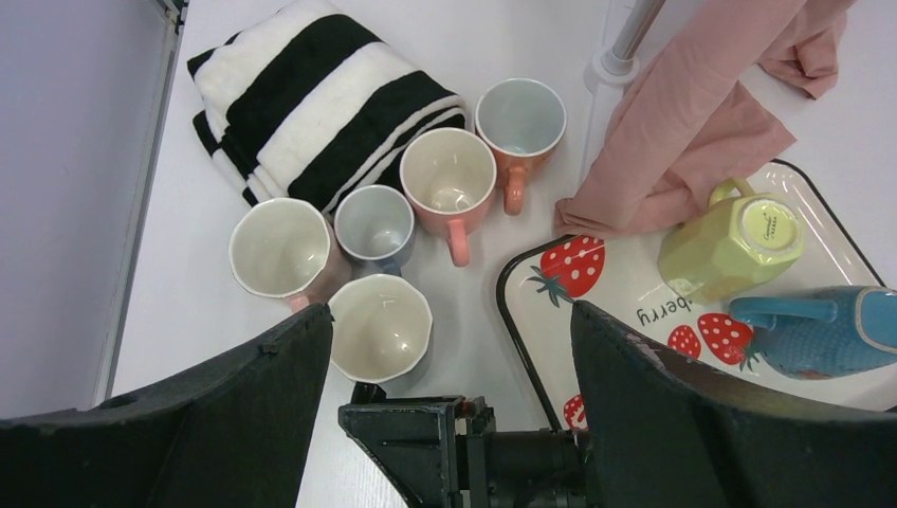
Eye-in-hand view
**What is the Euclidean distance from the gripper fingertips to the tray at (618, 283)? Tell me briefly.**
Around 349 mm, I'd say.

**Checking: how far is the blue mug at (826, 330) from my camera right now? Tell me briefly.**
360 mm.

**gripper to the blue mug at (826, 330): go left or go right? Tell me briefly.**
From what I can see, right.

**how far is the handle at (459, 251) away from the gripper tips
Answer in a sentence.**
The gap is 236 mm.

**Could you tell me how far to the left or right the yellow-green mug at (733, 248) is from the fingers? Tell me briefly.**
Just about 222 mm right.

